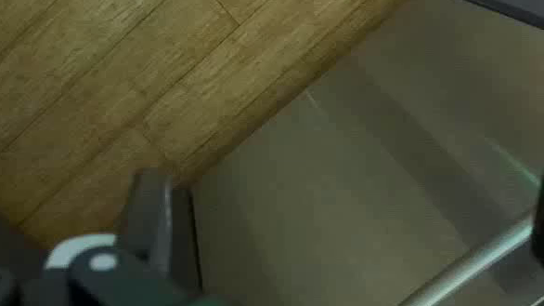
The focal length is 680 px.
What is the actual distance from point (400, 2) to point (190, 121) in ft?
1.578

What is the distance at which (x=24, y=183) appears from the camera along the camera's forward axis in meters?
1.353

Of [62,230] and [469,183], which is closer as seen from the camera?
[469,183]

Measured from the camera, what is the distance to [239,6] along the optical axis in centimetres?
130.5

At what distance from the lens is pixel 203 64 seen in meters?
1.336

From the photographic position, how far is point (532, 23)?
1.030m

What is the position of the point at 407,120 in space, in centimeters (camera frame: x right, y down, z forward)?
(20.3, -5.0, 104.6)

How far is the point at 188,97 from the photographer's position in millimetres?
1356

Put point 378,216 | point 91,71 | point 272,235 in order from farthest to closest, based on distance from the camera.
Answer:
point 91,71, point 272,235, point 378,216

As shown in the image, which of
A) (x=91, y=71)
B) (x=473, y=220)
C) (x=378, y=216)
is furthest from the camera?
(x=91, y=71)

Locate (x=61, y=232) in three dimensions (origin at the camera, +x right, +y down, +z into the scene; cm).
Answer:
(-44.2, 16.7, 141.0)

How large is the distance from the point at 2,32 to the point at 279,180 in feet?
1.930

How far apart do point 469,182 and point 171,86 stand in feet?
2.230

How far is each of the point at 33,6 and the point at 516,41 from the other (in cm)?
83.3

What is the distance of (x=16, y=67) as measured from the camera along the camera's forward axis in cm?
126.5

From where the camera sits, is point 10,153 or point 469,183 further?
point 10,153

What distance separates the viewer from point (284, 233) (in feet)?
3.410

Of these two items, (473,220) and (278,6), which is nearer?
(473,220)

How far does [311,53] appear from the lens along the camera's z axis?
1370 mm

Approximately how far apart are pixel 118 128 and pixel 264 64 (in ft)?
1.049

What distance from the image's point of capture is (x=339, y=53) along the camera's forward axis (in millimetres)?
1381

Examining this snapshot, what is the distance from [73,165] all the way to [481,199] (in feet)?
2.765

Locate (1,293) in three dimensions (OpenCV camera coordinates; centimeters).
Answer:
(-4.2, 2.2, 10.4)
